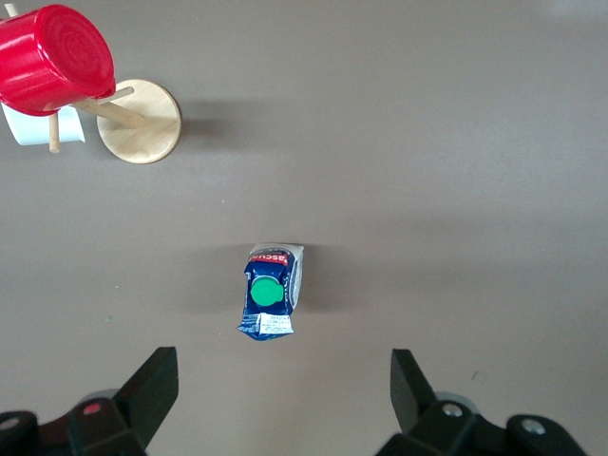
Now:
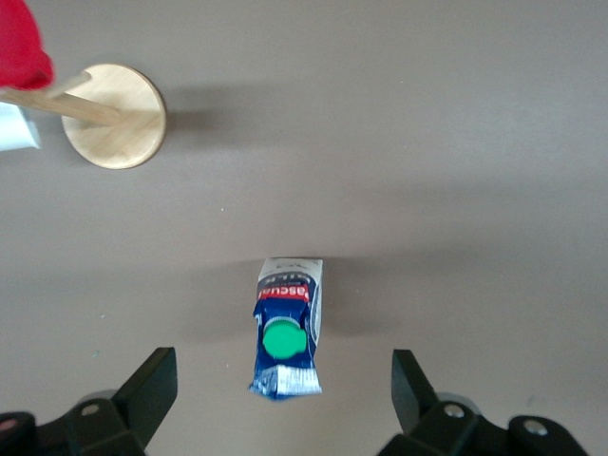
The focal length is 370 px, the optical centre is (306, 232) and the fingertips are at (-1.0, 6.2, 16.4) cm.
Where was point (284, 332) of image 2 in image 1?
[267, 286]
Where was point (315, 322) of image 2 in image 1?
[294, 292]
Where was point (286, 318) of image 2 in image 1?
[269, 276]
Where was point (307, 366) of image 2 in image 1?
[283, 313]
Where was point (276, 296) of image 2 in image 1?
[263, 260]
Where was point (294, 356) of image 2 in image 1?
[274, 305]
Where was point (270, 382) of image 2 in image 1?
[254, 324]
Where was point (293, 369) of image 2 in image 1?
[272, 315]
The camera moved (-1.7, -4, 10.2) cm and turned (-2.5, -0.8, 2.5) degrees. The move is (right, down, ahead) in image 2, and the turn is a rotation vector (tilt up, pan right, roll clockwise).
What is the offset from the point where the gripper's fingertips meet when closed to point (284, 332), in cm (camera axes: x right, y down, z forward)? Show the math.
Match in image 1: (267, 286)
Lens distortion: small
Without the rotation = (267, 286) rotated by (2.5, 0.8, -2.5) degrees = (274, 271)
Shift in y = 271 - 332 = -61 px
Pixels from centre = 271 - 232 = 39 px
Depth = (focal length * move down - pixels from centre * move ahead) / shift = (370 * (-4) - 39 * 10.2) / (-61) = (-1480 - 397.8) / (-61) = -1877.8 / (-61) = 30.8 cm
Right of the camera = (x - centre x) * depth / focal length = (284 - 306) * 30.8 / 370 = -1.8 cm
Down from the camera = (y - centre y) * depth / focal length = (332 - 232) * 30.8 / 370 = 8.3 cm
Offset = (right, down, depth) - fingertips = (-1.8, 8.3, 30.8) - (-1.0, 6.2, 16.4) = (-0.8, 2.1, 14.4) cm
Would the fingertips close on that exact spot? no
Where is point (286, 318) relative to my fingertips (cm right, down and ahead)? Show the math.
Match in image 1: (269, 276)
Lens distortion: small
Without the rotation = (269, 276) rotated by (2.5, 0.8, -2.5) degrees = (276, 261)
Shift in y = 261 - 318 = -57 px
Pixels from centre = 261 - 232 = 29 px
Depth = (focal length * move down - pixels from centre * move ahead) / shift = (370 * (-4) - 29 * 10.2) / (-57) = (-1480 - 295.8) / (-57) = -1775.8 / (-57) = 31.2 cm
Right of the camera = (x - centre x) * depth / focal length = (286 - 306) * 31.2 / 370 = -1.7 cm
Down from the camera = (y - centre y) * depth / focal length = (318 - 232) * 31.2 / 370 = 7.3 cm
Offset = (right, down, depth) - fingertips = (-1.7, 7.3, 31.2) - (-1.0, 6.2, 16.4) = (-0.7, 1.1, 14.8) cm
Would the fingertips close on that exact spot? no
